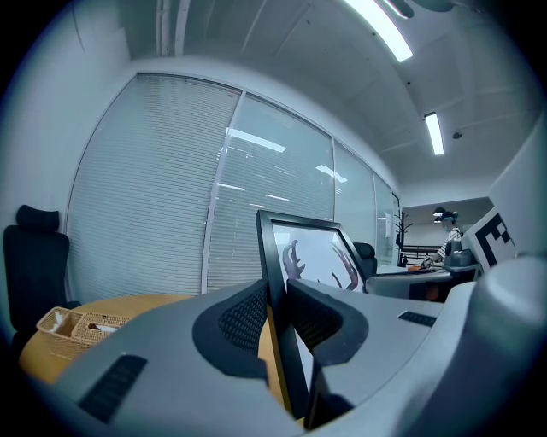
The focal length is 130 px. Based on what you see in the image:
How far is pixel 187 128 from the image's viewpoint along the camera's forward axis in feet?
2.091

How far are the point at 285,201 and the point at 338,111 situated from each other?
5.703ft

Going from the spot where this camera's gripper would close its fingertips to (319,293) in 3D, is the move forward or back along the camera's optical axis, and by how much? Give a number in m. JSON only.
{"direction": "back", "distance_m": 0.036}

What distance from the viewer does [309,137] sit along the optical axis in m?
1.111

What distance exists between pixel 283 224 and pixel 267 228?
22mm

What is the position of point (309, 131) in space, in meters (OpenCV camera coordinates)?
(0.356, -0.865, 1.121)

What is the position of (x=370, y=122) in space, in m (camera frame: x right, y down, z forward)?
(1.845, -1.843, 1.781)

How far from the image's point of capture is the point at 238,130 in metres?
0.798

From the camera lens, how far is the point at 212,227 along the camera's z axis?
700mm

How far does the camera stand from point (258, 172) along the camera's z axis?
0.848m

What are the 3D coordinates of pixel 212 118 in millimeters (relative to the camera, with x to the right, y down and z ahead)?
(-428, -699, 713)

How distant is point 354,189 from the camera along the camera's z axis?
1.396 meters

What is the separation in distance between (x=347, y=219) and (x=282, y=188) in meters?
0.839

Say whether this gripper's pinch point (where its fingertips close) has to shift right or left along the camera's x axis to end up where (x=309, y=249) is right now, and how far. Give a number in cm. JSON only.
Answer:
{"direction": "right", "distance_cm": 3.3}

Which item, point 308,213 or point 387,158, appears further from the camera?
point 387,158

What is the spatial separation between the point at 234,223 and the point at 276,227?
659 millimetres

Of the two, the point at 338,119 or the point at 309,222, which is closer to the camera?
the point at 309,222

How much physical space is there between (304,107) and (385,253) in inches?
102.38

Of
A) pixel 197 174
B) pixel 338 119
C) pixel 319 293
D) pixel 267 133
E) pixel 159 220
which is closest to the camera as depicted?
pixel 319 293

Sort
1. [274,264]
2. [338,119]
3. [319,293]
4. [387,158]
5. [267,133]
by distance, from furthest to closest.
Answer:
[387,158] → [338,119] → [267,133] → [274,264] → [319,293]

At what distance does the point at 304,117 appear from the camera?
3.550 feet

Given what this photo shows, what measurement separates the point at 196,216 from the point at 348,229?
138.8 centimetres

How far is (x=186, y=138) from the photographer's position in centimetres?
63.8

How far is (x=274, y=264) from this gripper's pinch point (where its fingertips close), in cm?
1.5

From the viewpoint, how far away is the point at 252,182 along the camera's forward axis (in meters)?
0.826

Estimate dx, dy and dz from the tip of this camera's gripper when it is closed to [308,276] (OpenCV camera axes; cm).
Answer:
(2.7, 0.6, 1.2)

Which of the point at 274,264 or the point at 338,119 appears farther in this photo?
the point at 338,119
